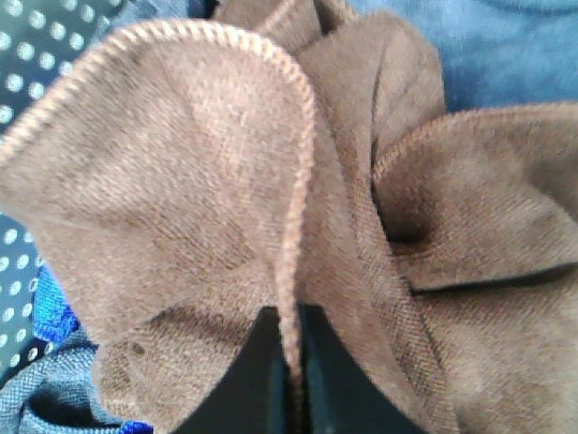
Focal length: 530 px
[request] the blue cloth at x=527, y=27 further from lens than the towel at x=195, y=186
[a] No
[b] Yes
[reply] [b] Yes
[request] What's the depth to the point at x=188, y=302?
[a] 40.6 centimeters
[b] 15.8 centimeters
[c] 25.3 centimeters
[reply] [b] 15.8 centimeters
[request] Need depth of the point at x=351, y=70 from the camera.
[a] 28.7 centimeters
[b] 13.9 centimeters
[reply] [b] 13.9 centimeters
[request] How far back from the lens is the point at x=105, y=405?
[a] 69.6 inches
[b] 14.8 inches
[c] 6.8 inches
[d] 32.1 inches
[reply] [c] 6.8 inches
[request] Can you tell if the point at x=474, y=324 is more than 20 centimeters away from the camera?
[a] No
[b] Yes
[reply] [a] No
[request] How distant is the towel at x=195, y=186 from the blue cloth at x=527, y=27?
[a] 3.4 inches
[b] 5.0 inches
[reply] [b] 5.0 inches
